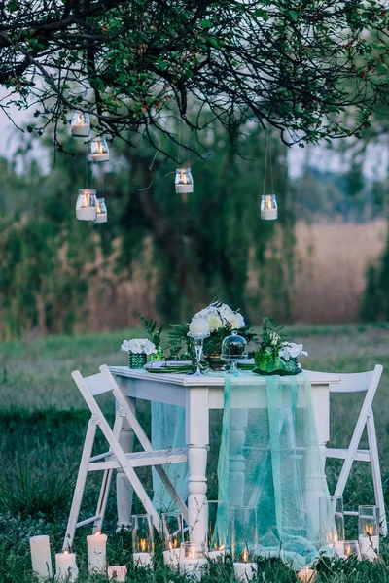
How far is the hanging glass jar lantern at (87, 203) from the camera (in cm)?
867.5
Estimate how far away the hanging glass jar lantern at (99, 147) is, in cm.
839.4
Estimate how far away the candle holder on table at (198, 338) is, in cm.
782.6
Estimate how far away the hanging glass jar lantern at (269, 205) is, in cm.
992.7
